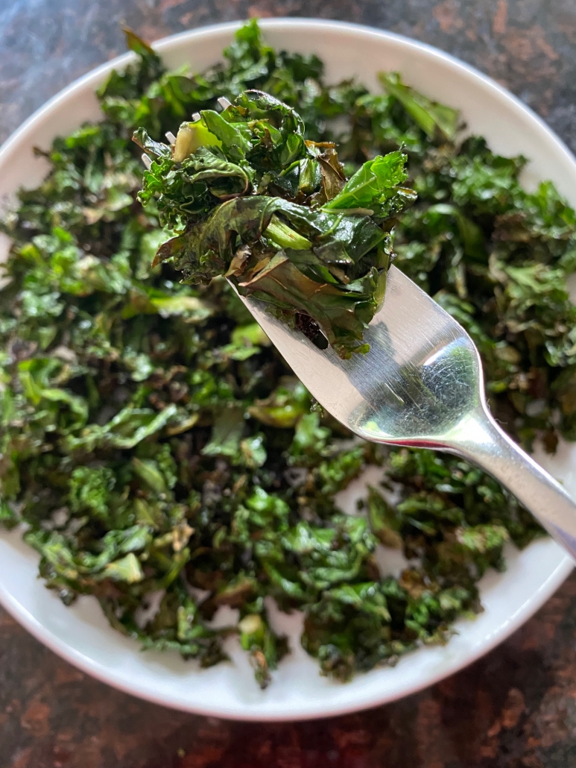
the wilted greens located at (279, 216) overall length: 4.8 cm
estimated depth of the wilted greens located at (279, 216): 13.3 cm
